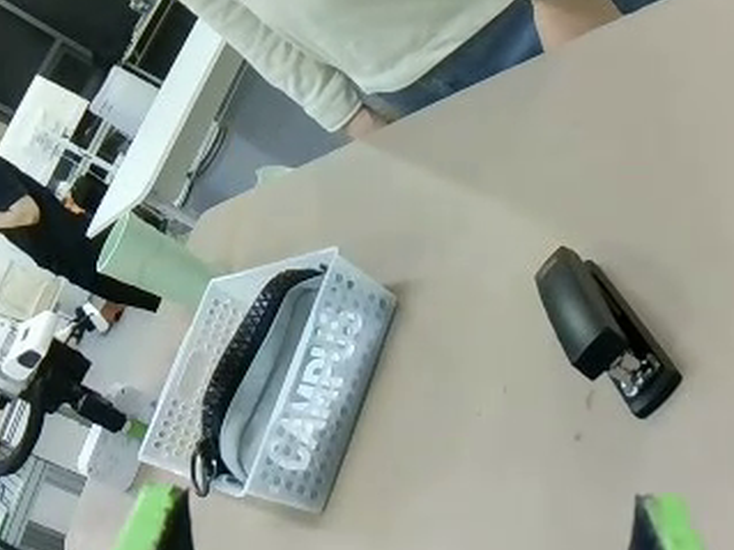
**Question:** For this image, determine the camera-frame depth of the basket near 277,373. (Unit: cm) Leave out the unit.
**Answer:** 68.6

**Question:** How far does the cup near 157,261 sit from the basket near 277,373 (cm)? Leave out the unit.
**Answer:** 41.5

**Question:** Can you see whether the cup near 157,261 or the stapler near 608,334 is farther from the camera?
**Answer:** cup

